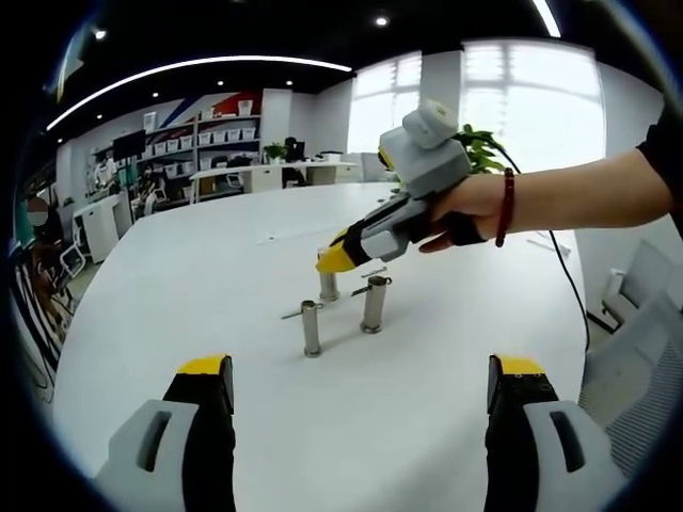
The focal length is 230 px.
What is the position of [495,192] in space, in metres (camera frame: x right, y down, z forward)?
(0.117, -0.056, 0.157)

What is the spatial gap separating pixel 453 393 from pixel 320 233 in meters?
0.42

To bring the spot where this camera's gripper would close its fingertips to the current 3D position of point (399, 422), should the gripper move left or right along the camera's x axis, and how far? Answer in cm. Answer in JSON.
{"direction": "right", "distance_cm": 3.2}

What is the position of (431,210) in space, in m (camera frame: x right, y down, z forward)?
(0.065, -0.043, 0.185)

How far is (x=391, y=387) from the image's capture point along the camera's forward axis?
0.18 meters

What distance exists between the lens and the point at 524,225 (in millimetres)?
157

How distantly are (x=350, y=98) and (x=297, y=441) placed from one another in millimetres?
5091

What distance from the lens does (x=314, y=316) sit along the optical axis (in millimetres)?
188

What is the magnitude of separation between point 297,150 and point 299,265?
359.5 centimetres

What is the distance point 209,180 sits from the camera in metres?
3.75

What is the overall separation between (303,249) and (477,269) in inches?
13.54

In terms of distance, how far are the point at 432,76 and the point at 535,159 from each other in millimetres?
1785

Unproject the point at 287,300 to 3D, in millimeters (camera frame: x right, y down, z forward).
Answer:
(-90, 53, 286)

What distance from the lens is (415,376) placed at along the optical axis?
192mm

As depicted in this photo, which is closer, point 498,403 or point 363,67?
point 498,403

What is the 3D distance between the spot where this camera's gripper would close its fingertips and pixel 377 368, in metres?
0.10

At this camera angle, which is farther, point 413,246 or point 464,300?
point 413,246

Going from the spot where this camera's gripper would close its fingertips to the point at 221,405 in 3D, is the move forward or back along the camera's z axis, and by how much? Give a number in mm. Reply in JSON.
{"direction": "back", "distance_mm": 55}

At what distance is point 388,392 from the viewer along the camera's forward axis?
0.18 metres

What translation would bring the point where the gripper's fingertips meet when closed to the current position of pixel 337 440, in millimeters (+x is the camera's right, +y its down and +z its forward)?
(-18, 79, 16)

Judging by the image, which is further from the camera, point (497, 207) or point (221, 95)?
point (221, 95)

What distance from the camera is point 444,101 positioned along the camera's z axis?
2.22m

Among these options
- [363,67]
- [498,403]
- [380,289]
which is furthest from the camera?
[363,67]

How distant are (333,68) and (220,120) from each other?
8.798 feet

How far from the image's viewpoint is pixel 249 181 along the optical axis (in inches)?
114.19

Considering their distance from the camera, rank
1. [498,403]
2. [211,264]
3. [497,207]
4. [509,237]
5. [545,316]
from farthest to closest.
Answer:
[509,237] → [211,264] → [545,316] → [497,207] → [498,403]

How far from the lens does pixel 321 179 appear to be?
3.51 metres
